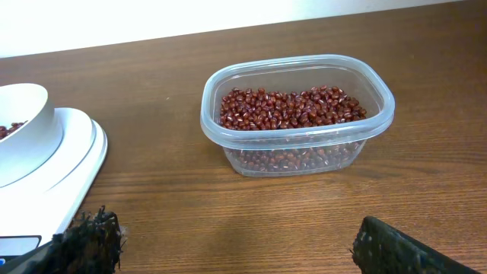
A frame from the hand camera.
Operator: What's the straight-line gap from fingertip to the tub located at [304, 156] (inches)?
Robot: 5.0 in
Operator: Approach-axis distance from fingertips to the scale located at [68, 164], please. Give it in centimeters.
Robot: 13.5 cm
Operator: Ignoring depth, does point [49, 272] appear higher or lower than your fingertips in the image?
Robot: Lower
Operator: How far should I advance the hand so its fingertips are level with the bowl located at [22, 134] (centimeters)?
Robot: 11.5 cm
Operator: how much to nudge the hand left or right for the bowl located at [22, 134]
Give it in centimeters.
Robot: Left by 18.5 cm
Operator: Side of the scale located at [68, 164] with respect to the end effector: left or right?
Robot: Left
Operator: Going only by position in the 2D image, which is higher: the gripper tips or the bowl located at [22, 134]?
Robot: The bowl located at [22, 134]
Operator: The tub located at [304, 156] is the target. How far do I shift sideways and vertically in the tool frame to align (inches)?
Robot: Right by 2.1 in and down by 1.2 in
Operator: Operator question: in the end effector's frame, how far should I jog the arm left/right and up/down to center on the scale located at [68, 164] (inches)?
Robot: Left by 6.7 in and down by 2.1 in
